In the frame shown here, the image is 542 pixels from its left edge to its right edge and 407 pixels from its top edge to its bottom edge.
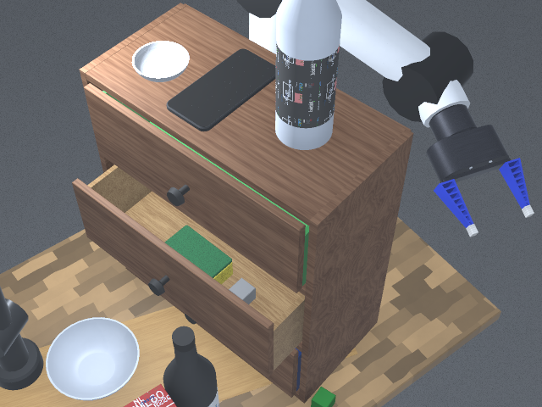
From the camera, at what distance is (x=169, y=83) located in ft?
3.739

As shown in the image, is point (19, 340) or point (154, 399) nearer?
point (154, 399)

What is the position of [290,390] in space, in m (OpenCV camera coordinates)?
(0.032, 0.303, 1.316)

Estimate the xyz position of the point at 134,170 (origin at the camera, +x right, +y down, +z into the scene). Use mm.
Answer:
(-204, -49, 1212)

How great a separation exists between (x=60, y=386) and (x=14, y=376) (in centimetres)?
7.8

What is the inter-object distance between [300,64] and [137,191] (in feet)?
1.718

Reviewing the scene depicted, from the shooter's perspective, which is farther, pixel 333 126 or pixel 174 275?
pixel 174 275

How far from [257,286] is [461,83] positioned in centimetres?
45.1

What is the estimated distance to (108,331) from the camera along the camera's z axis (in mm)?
1402

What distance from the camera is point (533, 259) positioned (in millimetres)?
2287

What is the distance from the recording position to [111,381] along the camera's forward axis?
53.60 inches

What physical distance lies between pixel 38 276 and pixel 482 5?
2144mm

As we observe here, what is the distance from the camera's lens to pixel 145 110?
1.105 meters

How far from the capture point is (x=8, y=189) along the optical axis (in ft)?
8.041

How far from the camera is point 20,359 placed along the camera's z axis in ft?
4.358

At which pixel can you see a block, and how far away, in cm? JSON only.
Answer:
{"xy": [244, 291], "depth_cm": 124.7}

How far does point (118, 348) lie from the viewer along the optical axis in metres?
1.396

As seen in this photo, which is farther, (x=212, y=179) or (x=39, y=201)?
(x=39, y=201)
